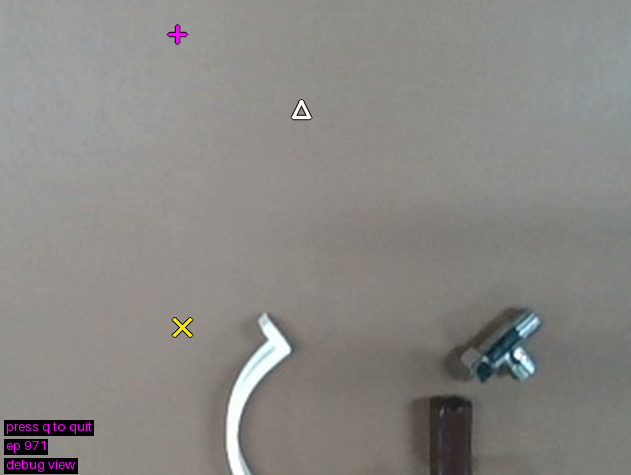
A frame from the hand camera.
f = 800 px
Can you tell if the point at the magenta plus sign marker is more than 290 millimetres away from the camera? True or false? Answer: true
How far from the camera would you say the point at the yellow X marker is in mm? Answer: 556 millimetres
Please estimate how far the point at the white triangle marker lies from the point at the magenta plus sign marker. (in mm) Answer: 97 millimetres
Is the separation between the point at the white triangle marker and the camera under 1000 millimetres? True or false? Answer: true
